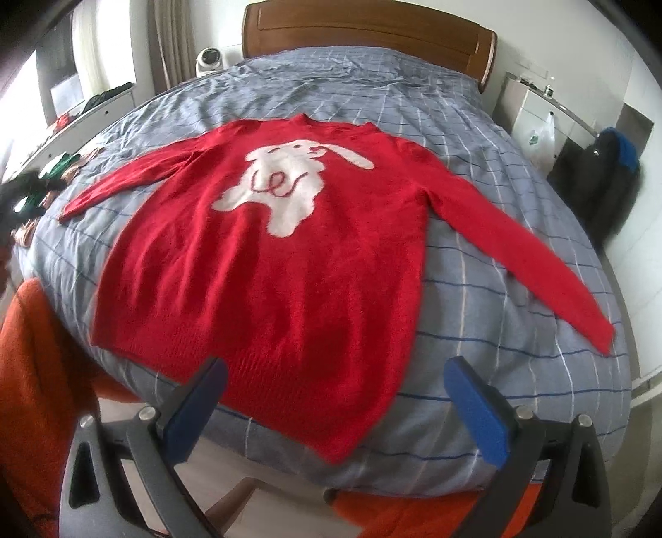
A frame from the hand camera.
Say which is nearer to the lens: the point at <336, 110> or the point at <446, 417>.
The point at <446, 417>
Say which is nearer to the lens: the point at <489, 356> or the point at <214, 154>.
The point at <489, 356>
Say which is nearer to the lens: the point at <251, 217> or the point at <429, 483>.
The point at <429, 483>
